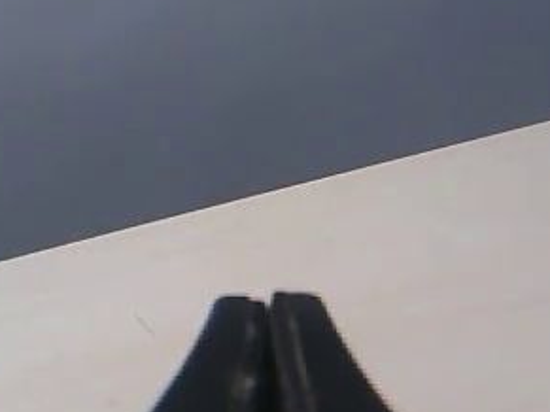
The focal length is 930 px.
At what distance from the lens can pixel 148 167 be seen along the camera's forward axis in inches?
39.52

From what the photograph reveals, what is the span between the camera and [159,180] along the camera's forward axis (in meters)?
1.012

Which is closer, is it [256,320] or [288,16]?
[256,320]

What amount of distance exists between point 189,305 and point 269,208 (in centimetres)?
11.6

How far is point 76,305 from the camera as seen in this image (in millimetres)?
617

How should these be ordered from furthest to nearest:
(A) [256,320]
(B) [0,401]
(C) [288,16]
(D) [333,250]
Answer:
1. (C) [288,16]
2. (D) [333,250]
3. (B) [0,401]
4. (A) [256,320]

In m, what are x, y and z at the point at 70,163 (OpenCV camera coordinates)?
(-0.218, -0.046, 0.996)

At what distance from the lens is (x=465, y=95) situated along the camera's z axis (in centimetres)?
99.8

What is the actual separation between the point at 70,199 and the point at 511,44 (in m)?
0.501

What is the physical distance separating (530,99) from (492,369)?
1.967 ft

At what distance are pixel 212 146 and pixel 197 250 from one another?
0.369m

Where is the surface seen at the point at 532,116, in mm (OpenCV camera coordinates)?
(281, -98, 1017)

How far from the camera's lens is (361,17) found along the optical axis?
37.28 inches

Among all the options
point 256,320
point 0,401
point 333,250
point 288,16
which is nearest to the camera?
point 256,320

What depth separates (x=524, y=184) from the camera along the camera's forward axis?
612 millimetres

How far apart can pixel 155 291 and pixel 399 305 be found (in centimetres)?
16.5

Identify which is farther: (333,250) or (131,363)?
(333,250)

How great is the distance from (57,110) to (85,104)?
3.0 centimetres

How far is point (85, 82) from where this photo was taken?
0.955 meters

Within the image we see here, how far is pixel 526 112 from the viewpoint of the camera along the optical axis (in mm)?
1014

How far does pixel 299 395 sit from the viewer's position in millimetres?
92

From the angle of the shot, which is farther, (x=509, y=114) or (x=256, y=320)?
(x=509, y=114)

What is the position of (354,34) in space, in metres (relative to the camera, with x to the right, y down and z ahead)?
(0.083, -0.178, 0.955)
